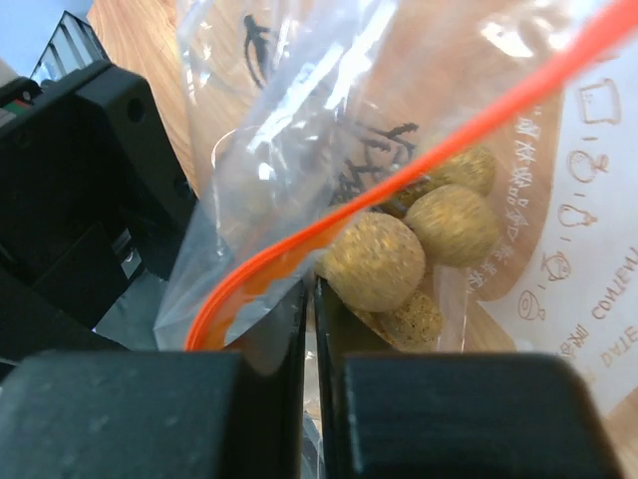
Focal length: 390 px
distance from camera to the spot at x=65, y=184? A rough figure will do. 125 millimeters
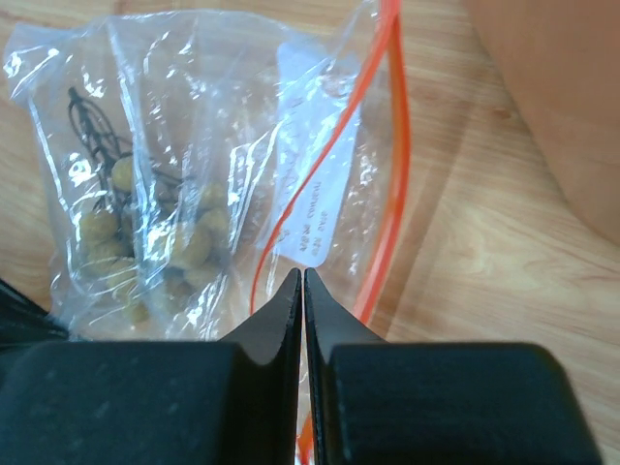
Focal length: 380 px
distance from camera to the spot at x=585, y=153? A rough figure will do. 149 millimeters
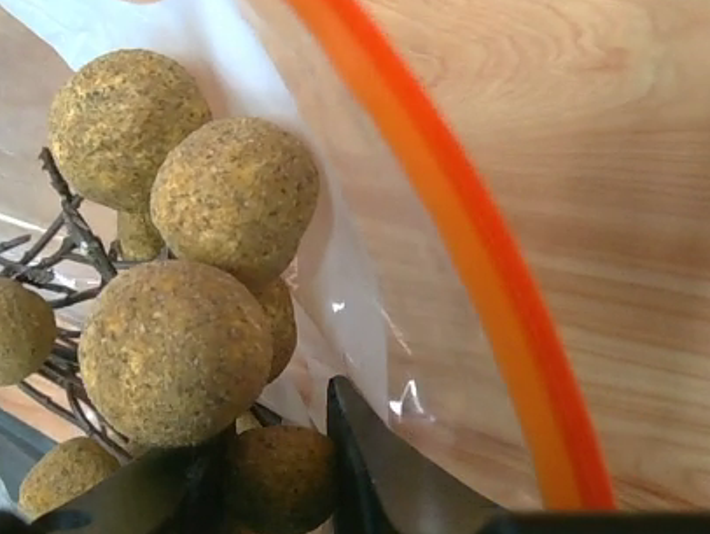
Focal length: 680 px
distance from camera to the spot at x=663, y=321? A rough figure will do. 168 millimeters
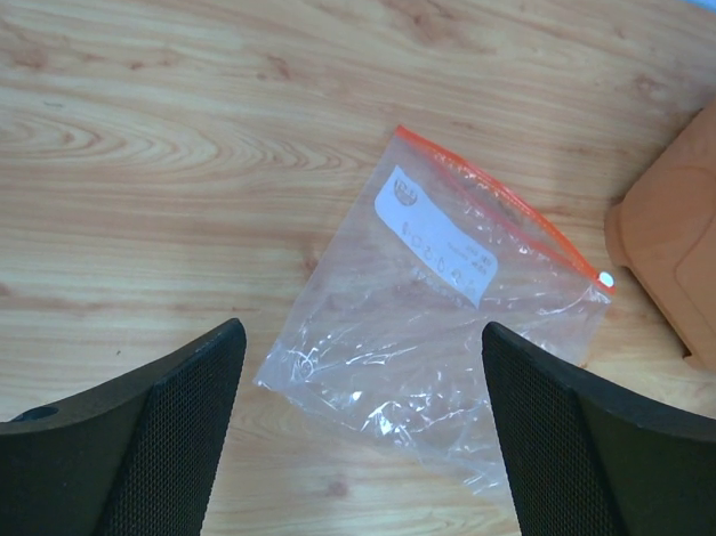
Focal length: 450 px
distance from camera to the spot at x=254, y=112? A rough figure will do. 371 millimeters
